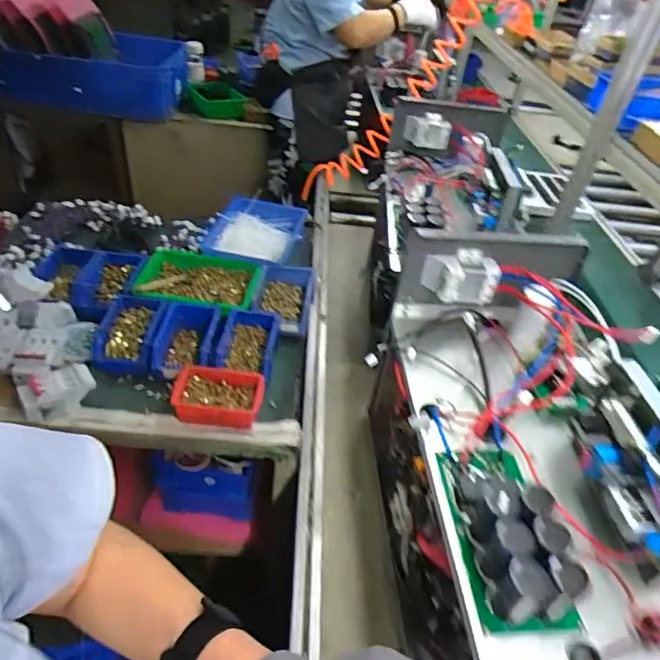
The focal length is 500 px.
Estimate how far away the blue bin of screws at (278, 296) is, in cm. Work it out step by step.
Endpoints: (285, 265), (285, 333)
Physical span ≈ 15.0 cm
Span in the image = 333 - 265 = 68 px
Depth = focal length · physical span / span in the image = 500 · 15.0 / 68 = 110.3 cm
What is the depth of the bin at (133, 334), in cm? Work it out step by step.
Endpoints: (138, 296), (114, 374)
Physical span ≈ 15.6 cm
Span in the image = √((138 - 114)² + (374 - 296)²) = 82 px
Depth = focal length · physical span / span in the image = 500 · 15.6 / 82 = 95.1 cm
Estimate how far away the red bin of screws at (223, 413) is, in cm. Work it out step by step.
Endpoints: (171, 392), (262, 403)
Physical span ≈ 16.3 cm
Span in the image = √((262 - 171)² + (403 - 392)²) = 92 px
Depth = focal length · physical span / span in the image = 500 · 16.3 / 92 = 88.6 cm
